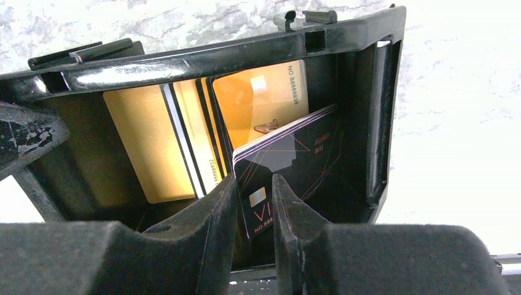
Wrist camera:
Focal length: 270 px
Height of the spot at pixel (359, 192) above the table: 0.029m
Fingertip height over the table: 0.055m
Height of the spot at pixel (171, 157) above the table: 0.000m
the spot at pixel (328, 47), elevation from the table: 0.101m
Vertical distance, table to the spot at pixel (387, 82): 0.049m
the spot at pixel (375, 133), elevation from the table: 0.046m
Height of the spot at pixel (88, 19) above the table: 0.000m
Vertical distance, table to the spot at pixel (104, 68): 0.102m
